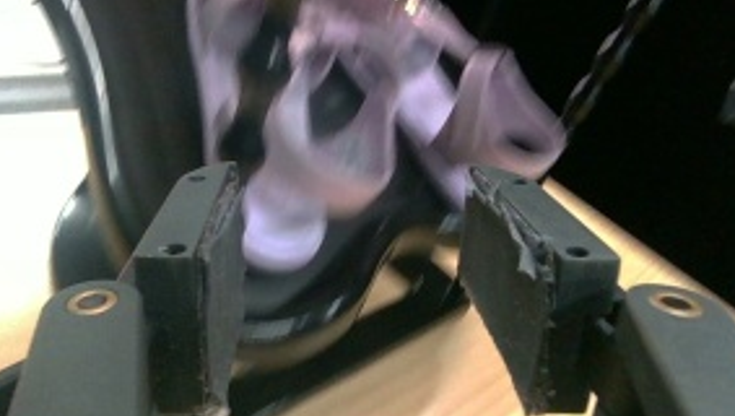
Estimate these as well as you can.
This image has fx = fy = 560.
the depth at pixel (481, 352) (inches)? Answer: 15.8
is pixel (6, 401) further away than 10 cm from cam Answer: no
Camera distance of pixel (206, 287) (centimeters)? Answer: 7.7
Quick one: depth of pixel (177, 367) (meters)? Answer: 0.078
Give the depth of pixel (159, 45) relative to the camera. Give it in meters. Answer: 0.253
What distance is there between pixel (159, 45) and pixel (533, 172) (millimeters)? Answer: 196
